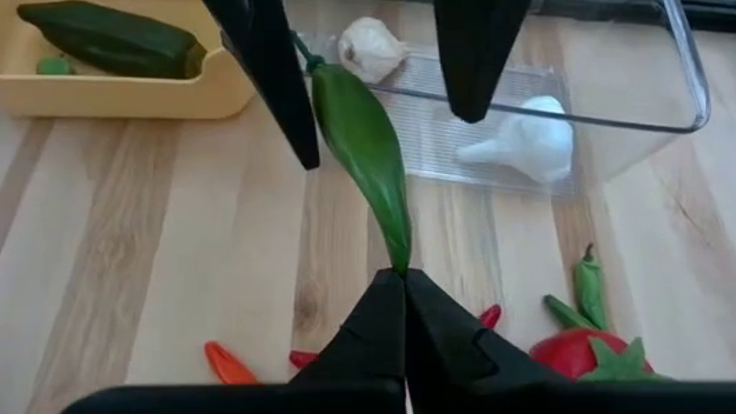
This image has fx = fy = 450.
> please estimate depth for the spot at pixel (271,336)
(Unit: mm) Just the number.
257
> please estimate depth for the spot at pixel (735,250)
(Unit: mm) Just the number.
322
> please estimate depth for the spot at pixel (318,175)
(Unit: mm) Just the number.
311
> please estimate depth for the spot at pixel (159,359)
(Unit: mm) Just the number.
244
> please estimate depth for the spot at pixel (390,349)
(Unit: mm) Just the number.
67
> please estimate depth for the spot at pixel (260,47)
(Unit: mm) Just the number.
88
